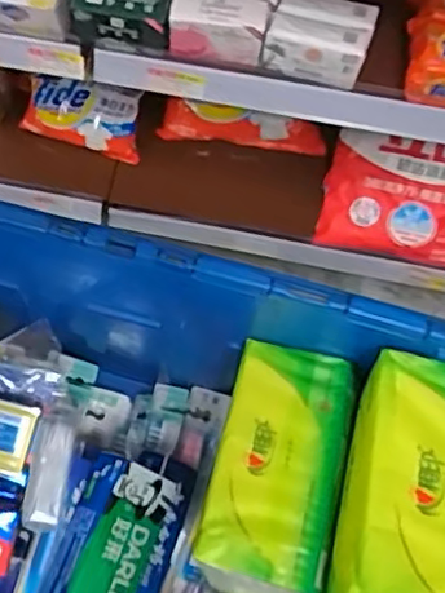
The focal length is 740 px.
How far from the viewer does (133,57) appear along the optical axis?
795 millimetres

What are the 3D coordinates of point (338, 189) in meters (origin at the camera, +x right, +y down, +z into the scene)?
(0.167, -0.159, 1.097)

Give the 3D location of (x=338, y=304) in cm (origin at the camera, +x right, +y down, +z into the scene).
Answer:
(7.2, 0.4, 48.1)

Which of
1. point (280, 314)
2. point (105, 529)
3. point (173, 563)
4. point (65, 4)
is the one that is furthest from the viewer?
point (65, 4)

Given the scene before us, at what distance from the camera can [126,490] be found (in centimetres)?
58.2

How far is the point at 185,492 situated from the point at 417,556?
0.858 feet

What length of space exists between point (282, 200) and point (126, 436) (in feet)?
1.774

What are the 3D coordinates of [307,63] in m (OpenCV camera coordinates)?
(0.088, -0.245, 0.774)

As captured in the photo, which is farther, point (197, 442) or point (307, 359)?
point (197, 442)

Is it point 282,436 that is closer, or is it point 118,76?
point 282,436

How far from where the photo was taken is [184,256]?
0.480 meters

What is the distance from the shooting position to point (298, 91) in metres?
0.804

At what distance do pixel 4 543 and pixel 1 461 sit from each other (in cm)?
6.2

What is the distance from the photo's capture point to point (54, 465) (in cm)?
57.2

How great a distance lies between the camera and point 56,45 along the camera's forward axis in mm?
793

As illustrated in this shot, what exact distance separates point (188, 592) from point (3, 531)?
0.195 metres

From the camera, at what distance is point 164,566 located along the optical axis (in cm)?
66.2

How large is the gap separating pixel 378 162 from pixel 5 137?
57.8cm

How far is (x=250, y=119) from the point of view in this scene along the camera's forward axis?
108.8 centimetres

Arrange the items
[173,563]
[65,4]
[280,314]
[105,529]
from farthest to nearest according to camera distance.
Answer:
[65,4] > [173,563] > [105,529] > [280,314]

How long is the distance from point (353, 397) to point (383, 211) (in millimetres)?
583

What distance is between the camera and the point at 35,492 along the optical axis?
561 millimetres

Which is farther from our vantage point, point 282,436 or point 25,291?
point 25,291
